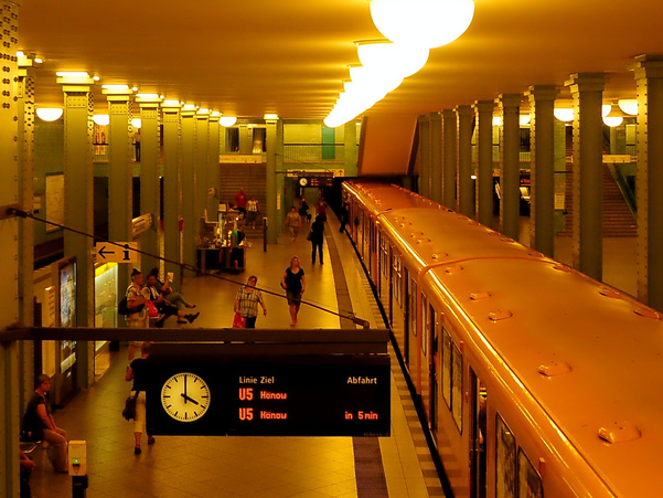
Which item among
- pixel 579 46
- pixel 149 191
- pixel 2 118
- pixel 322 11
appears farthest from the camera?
pixel 149 191

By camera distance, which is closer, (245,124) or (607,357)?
(607,357)

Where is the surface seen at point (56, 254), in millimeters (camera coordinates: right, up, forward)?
(-8407, -100, 29336)

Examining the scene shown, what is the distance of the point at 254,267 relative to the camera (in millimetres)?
28734

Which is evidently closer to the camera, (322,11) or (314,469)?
(322,11)

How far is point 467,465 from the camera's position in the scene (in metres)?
8.29

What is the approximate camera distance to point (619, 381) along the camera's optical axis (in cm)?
548

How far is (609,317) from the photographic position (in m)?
7.31

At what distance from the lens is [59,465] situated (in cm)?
1131

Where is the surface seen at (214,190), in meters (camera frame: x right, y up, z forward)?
(-3.68, 1.89, 29.91)

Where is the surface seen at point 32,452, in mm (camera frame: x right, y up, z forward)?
(-3233, -2151, 10626)

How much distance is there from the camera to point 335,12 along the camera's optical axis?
785 cm

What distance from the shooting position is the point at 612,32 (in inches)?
354

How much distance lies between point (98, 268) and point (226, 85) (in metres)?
4.71

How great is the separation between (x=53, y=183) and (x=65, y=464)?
488 inches

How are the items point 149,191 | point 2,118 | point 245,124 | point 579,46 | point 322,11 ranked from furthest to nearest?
point 245,124, point 149,191, point 579,46, point 322,11, point 2,118

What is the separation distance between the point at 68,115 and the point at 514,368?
10.4 metres

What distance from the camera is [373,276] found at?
2232cm

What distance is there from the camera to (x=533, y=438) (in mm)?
5288

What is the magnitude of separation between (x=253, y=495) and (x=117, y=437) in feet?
8.98

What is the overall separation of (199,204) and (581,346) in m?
21.7

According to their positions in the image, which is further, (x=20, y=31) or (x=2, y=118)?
(x=20, y=31)

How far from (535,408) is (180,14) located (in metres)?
4.44
